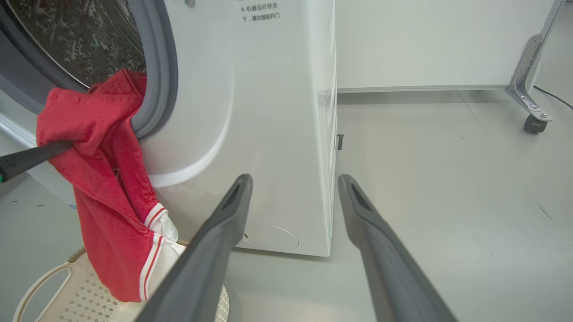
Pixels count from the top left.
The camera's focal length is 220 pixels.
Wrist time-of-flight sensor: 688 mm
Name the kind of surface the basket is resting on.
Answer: A smooth, pale grey floor.
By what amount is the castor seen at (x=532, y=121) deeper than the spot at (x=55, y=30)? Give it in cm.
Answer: 21.8
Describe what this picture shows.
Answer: A red garment with white striped trim hangs from the round opening of a white front-loading machine, held by a dark gripper above a pale basket, with another gripper's two grey fingers in the foreground.
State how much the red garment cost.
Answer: Can't tell from the photo.
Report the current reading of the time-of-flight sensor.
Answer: 688 mm
